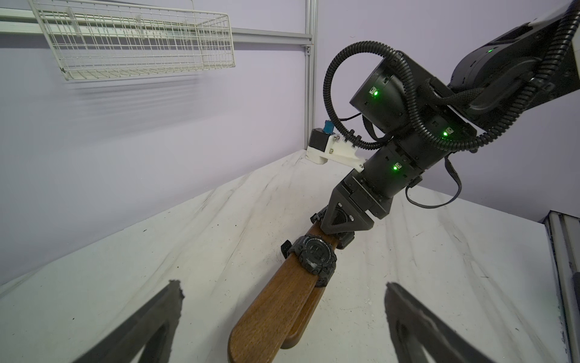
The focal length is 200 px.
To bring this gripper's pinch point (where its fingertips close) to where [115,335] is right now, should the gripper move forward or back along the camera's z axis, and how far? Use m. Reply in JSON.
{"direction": "back", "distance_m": 0.030}

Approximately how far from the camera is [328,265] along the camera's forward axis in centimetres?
27.8

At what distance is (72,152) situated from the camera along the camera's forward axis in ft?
1.340

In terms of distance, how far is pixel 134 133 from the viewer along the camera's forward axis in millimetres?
471

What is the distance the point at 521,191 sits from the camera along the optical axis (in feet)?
1.675

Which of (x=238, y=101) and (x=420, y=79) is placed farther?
(x=238, y=101)

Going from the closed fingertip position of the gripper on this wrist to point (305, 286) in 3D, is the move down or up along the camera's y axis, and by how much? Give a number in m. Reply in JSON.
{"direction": "down", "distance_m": 0.078}

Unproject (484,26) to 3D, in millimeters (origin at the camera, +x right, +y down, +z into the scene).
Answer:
(453, -324, 463)

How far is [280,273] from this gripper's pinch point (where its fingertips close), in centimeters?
18.7

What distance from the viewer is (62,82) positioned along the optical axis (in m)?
0.373

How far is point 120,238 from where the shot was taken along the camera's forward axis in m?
0.460

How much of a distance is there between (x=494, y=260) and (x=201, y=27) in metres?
0.748

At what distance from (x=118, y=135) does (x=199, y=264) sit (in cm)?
32.3

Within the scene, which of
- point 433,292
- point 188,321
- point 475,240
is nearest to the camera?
point 188,321

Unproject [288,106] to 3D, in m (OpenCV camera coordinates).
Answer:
(0.011, -0.263, 0.788)

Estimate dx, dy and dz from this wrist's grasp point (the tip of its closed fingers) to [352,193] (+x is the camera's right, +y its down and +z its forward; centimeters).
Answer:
(9.0, -3.2, 17.8)

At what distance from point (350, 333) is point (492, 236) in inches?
15.23

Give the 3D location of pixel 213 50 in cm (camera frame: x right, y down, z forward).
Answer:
(-18.2, -30.4, 51.7)

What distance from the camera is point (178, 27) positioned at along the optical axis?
0.441 m

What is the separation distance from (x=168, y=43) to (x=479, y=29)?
0.708 metres

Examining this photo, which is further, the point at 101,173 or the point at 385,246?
the point at 101,173

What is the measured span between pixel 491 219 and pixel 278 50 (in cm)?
73.6

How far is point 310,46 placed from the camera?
752 mm

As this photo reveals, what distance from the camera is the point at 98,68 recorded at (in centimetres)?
38.8

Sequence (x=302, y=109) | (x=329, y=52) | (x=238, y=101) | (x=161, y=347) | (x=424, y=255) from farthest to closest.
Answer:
(x=302, y=109) > (x=329, y=52) > (x=238, y=101) > (x=424, y=255) > (x=161, y=347)

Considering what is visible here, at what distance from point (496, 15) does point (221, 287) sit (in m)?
0.774

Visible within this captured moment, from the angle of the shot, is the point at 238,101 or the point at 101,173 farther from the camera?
the point at 238,101
